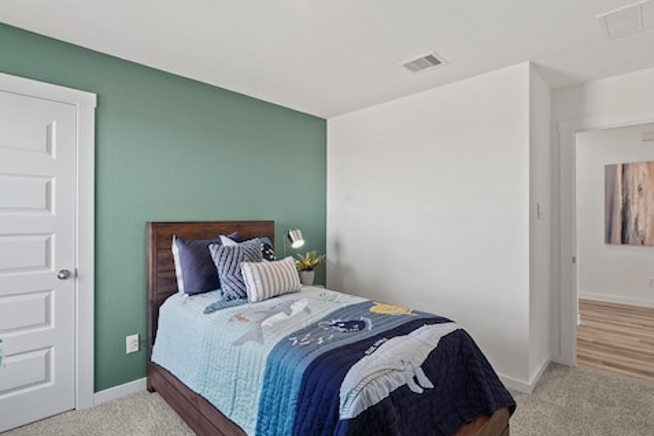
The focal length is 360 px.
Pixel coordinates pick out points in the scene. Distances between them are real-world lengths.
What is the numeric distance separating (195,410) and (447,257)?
2259mm

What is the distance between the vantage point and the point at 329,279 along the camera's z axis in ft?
14.1

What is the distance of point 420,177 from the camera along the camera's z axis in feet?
11.2

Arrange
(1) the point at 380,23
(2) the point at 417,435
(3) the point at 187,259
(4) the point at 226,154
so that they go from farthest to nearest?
(4) the point at 226,154, (3) the point at 187,259, (1) the point at 380,23, (2) the point at 417,435

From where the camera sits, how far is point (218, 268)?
8.83 feet

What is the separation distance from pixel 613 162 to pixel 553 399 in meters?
4.18

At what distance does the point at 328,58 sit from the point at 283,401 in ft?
7.41

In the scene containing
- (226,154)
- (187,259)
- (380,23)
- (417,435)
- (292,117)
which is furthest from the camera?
(292,117)

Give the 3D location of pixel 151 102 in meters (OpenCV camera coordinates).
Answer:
(-1.37, -0.91, 2.82)

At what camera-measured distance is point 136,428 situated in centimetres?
230

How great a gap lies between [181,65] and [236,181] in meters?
1.07

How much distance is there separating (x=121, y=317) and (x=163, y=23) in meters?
2.05

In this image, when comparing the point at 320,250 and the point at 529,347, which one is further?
the point at 320,250

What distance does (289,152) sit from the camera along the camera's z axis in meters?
3.87

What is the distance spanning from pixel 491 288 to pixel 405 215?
1008mm

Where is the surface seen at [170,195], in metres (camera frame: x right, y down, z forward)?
(-1.26, -0.19, 2.92)

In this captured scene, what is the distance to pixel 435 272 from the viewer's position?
3303 millimetres

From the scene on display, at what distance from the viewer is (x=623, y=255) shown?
5234 mm

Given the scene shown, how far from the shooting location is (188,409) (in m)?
2.26

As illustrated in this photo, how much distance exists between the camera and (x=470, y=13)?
206 cm

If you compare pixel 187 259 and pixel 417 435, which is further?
pixel 187 259

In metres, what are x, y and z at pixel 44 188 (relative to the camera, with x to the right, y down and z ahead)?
(-1.82, -0.19, 2.33)

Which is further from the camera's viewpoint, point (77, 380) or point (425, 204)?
point (425, 204)
